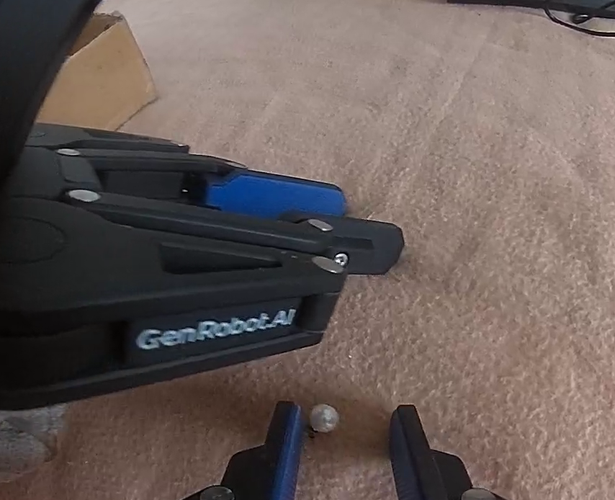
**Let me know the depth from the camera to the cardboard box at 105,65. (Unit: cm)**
23.3 centimetres from the camera.

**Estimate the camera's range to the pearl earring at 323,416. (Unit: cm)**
I'd estimate 12.3 centimetres.

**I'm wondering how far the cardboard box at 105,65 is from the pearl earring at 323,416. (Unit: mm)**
It's about 234 millimetres.

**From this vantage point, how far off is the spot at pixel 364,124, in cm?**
21.0 centimetres.

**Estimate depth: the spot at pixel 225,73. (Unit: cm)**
That's 27.6 centimetres.

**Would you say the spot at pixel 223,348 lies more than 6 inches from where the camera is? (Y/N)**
N

